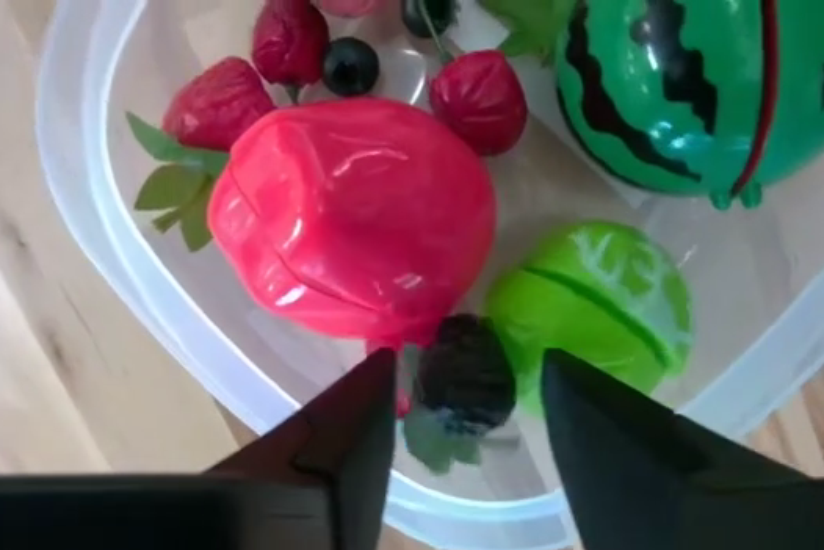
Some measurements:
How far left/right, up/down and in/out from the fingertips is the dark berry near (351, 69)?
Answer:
32 millimeters left, then 64 millimeters up, then 47 millimeters forward
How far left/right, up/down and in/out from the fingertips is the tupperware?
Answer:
104 millimeters right, then 8 millimeters up, then 57 millimeters forward
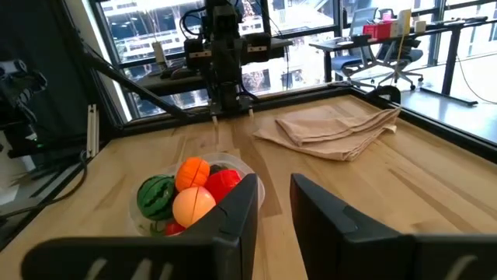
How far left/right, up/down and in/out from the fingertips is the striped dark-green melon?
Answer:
133 millimeters left, then 118 millimeters down, then 175 millimeters forward
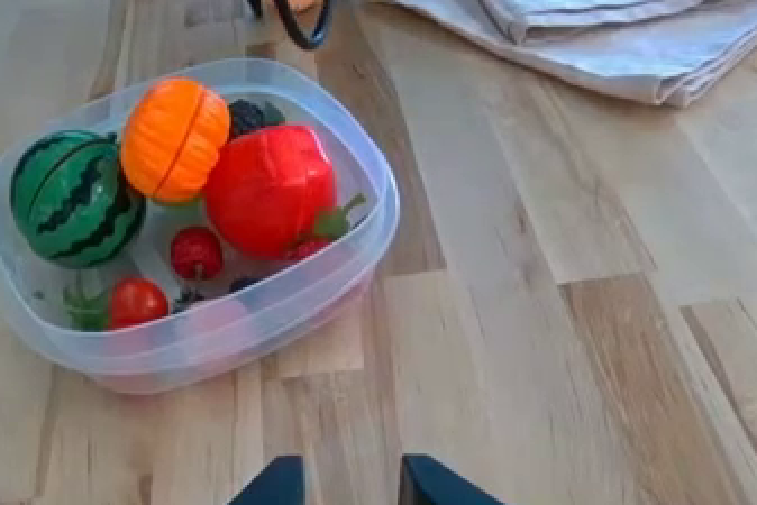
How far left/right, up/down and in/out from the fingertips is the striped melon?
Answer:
100 millimeters left, then 12 millimeters up, then 208 millimeters forward
